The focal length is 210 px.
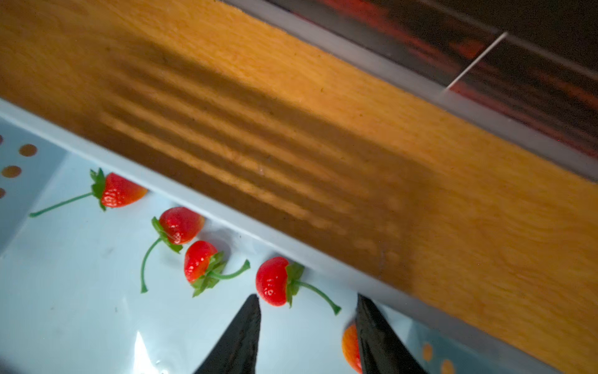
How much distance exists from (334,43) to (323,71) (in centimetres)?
3.2

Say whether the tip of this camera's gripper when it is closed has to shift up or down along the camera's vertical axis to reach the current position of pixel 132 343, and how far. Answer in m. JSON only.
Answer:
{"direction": "down", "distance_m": 0.042}

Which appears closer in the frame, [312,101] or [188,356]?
[188,356]

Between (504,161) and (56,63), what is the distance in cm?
37.4

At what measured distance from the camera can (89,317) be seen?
0.135 meters

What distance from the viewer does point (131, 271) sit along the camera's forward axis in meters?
0.140

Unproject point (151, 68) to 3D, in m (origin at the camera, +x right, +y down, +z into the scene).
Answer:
(-0.124, -0.091, 0.174)

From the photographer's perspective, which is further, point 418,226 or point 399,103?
point 399,103

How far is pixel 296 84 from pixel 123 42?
152mm

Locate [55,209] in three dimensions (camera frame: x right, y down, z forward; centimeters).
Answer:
(-17.2, 1.5, 14.7)

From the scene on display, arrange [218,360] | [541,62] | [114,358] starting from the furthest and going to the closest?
[541,62]
[114,358]
[218,360]

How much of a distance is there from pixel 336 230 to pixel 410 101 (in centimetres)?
12.0

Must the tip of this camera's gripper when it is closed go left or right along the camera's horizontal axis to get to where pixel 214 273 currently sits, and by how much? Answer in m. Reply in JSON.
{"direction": "left", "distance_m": 0.058}

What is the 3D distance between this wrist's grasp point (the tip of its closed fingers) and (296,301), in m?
0.046

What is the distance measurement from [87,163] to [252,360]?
0.173m

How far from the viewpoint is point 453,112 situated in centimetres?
17.9

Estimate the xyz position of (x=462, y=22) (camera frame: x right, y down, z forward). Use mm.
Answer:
(118, -110, 151)

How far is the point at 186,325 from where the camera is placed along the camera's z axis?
0.134 meters

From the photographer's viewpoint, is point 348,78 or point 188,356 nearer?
point 188,356

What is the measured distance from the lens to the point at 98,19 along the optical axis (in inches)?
7.21

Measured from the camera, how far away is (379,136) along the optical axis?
16.9 centimetres

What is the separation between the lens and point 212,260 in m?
0.141

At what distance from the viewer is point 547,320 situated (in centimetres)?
14.2

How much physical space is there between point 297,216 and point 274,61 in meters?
0.125

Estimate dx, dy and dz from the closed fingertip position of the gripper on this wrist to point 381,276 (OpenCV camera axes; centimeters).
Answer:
(5.5, 0.7, 5.0)

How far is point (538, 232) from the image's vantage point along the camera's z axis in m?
0.155

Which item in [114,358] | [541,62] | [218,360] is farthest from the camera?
[541,62]
